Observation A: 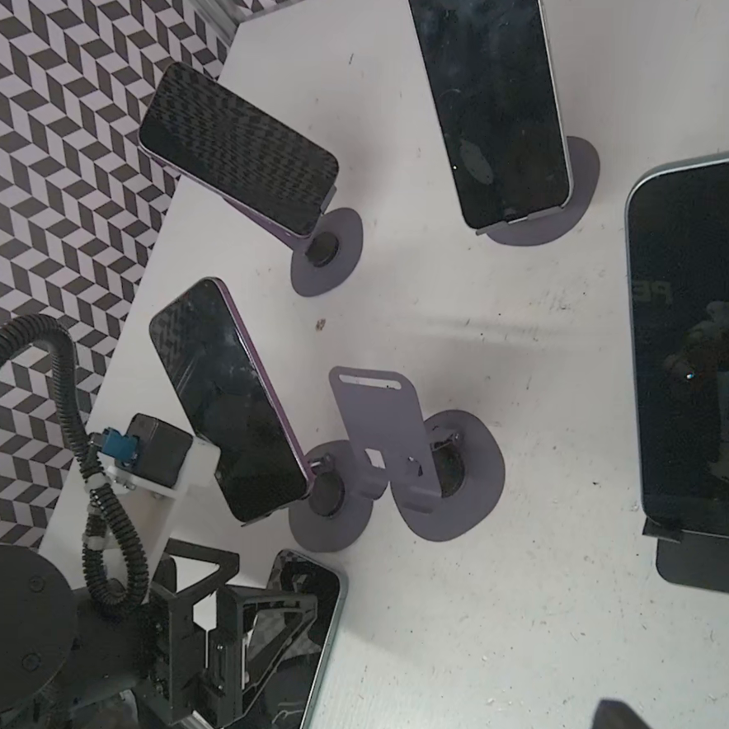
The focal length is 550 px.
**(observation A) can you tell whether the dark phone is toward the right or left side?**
left

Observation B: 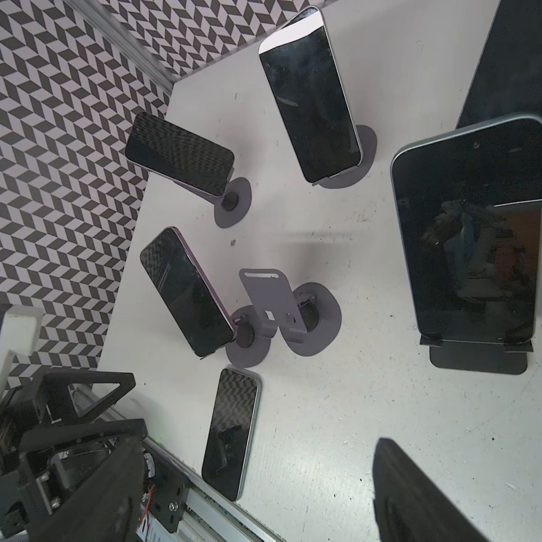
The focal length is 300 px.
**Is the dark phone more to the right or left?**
left

